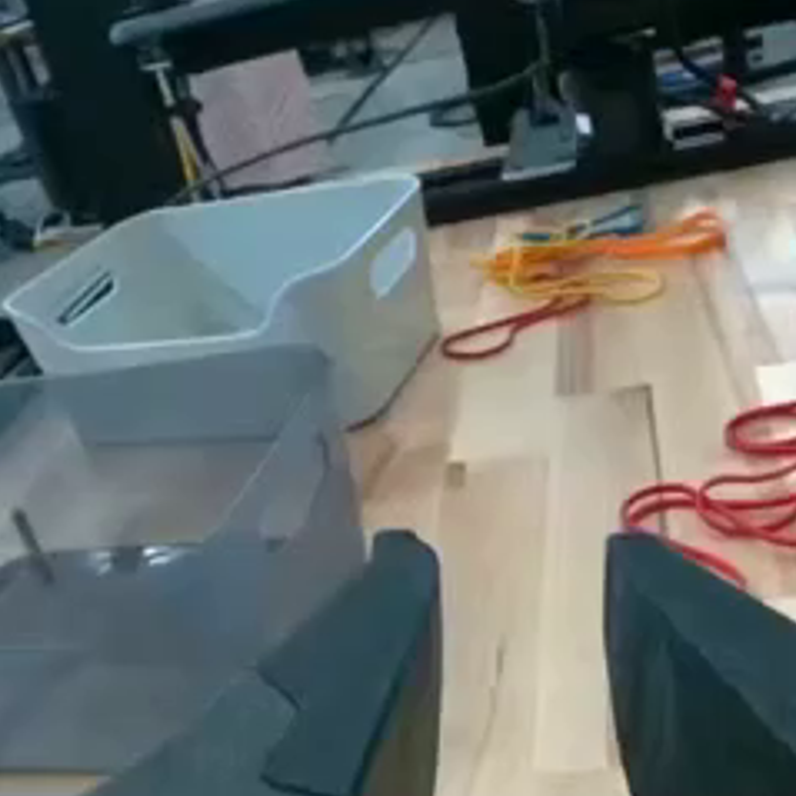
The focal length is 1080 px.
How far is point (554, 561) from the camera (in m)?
0.38
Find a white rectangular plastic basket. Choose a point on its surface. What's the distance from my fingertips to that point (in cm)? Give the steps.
Where the fingertips would meet: pixel (525, 578), depth ~ 11.0 cm
White rectangular plastic basket: pixel (118, 301), depth ~ 61.6 cm
Ahead = object depth - fingertip depth = 61.6 - 11.0 = 50.6 cm
Right of the fingertips ~ -18.6 cm
Down from the fingertips ~ -6.9 cm
Straight-line distance = sqrt(ahead**2 + right**2 + down**2) = sqrt(50.6**2 + (-18.6)**2 + (-6.9)**2) = 54.4 cm
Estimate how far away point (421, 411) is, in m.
0.51
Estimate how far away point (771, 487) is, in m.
0.39
